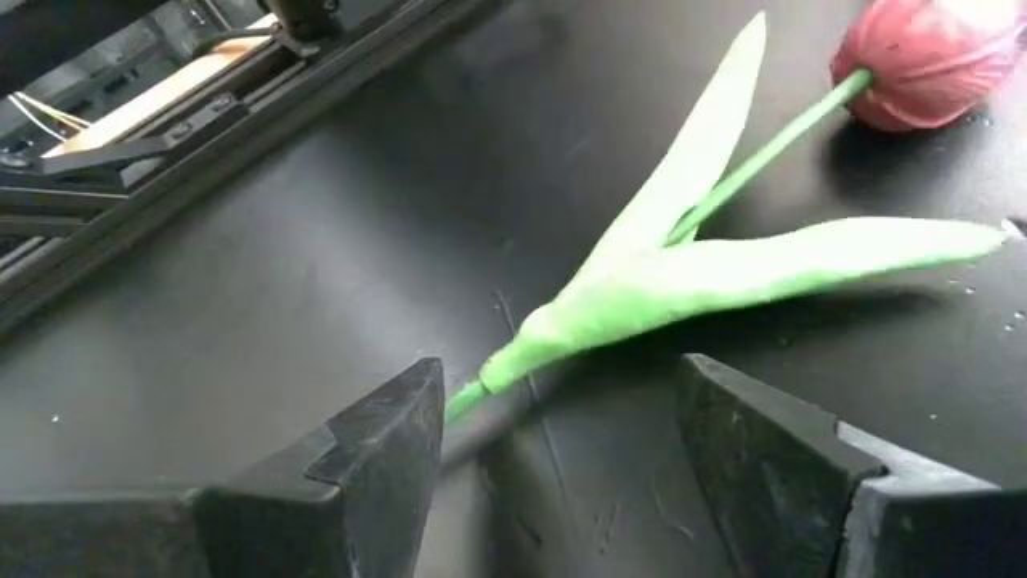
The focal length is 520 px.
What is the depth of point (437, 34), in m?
0.27
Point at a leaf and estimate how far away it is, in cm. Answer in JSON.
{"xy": [690, 169], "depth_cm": 12.8}
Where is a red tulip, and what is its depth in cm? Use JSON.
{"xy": [936, 47], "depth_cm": 11.7}
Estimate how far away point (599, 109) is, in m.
0.18
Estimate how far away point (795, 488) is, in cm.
6.9
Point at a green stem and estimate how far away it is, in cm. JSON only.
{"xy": [851, 87], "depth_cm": 12.5}
